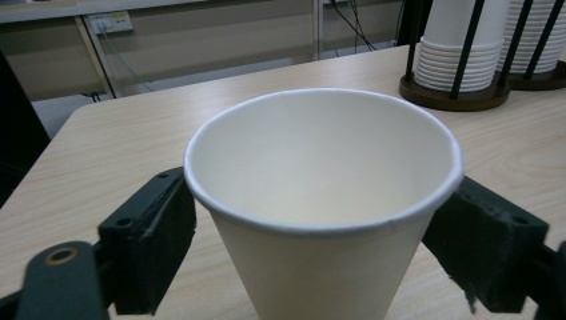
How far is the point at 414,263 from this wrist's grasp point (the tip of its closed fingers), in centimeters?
8.0

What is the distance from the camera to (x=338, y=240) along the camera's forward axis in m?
0.050

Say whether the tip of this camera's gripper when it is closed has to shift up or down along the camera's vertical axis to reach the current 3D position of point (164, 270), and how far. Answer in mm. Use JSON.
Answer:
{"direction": "down", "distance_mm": 20}

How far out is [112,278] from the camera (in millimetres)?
61

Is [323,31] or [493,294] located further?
[323,31]

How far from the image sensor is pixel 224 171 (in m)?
0.090

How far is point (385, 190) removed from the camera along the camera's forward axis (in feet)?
0.312

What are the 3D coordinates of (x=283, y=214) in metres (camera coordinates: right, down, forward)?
(0.000, 0.021, 0.113)

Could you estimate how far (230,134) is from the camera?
0.092m

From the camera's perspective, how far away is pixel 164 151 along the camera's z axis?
10.31 inches

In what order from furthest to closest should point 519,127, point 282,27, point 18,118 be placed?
point 282,27, point 18,118, point 519,127

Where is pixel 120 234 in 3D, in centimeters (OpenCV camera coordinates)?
(-3.3, 1.5, 5.9)

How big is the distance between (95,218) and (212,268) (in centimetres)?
10.0

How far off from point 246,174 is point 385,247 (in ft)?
0.178

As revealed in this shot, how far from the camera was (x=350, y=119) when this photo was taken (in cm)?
9.8

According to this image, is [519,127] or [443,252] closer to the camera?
[443,252]

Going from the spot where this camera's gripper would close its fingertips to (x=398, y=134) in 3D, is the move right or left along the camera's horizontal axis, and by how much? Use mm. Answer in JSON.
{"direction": "right", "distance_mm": 26}

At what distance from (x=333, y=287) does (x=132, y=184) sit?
206 mm

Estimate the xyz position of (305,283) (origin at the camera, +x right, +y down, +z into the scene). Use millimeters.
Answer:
(5, 26, 61)

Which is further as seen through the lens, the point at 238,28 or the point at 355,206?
the point at 238,28

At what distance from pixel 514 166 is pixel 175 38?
5.151 feet

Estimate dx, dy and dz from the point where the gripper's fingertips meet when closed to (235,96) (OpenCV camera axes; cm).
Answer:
(-6.9, -8.8, 25.1)

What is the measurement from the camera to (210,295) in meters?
0.141

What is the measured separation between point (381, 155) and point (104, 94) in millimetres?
1716

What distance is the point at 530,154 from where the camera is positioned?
0.714 feet

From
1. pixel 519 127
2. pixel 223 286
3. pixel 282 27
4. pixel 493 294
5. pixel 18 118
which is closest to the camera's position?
pixel 493 294

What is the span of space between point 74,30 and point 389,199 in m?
1.666
